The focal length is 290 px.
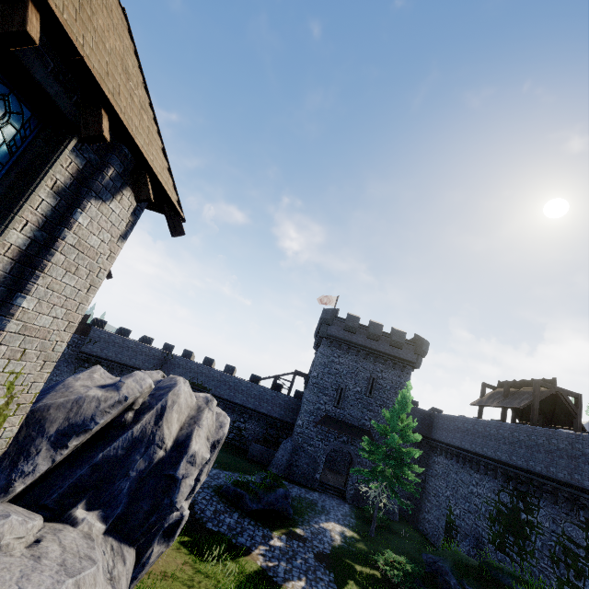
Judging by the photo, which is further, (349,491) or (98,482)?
(349,491)

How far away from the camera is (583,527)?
47.1 feet

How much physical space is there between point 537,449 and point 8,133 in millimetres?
25614

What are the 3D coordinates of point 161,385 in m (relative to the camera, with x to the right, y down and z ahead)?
(-3.76, 2.57, 8.34)

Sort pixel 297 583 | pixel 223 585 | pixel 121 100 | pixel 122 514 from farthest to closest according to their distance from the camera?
pixel 297 583 > pixel 223 585 > pixel 122 514 > pixel 121 100

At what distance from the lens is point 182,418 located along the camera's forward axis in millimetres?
7707

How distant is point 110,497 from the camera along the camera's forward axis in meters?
5.84

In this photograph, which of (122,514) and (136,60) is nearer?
(122,514)

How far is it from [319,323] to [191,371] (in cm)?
1573

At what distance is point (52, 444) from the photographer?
211 inches

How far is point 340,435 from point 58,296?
95.6 ft

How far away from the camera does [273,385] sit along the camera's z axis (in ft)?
113

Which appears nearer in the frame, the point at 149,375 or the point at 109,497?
the point at 109,497

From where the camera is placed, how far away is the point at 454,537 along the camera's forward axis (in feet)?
75.6

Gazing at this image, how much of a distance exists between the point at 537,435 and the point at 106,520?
22.6 metres

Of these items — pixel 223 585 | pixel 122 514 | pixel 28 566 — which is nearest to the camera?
pixel 28 566

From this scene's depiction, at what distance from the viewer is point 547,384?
2045cm

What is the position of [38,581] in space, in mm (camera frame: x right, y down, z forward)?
(-2985, 3339, 3430)

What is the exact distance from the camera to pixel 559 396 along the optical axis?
20.4 metres

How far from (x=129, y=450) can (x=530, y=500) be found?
22792 mm

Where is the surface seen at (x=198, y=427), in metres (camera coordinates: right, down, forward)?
(-2.50, 3.46, 7.66)

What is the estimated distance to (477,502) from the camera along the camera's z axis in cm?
2184

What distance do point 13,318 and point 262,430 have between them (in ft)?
104
